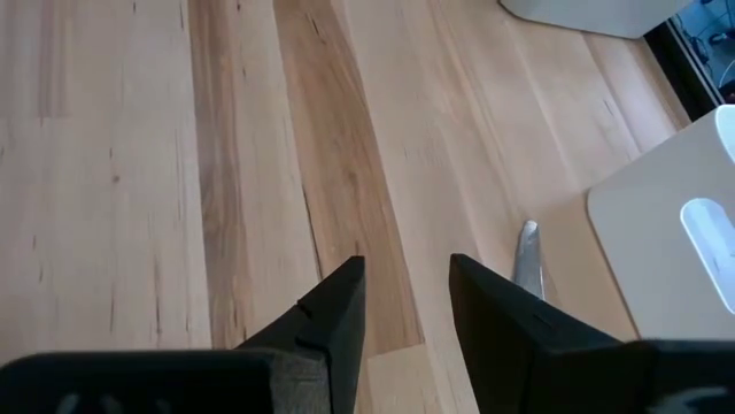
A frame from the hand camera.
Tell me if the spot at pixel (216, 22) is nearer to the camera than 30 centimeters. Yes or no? Yes
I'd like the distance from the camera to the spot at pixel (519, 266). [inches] 8.2 inches
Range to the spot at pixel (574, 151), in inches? 10.3 inches
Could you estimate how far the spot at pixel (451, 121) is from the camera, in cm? 23.1 centimeters
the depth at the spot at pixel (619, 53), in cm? 33.8 centimeters
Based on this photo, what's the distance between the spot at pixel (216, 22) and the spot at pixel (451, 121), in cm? 14.3 centimeters
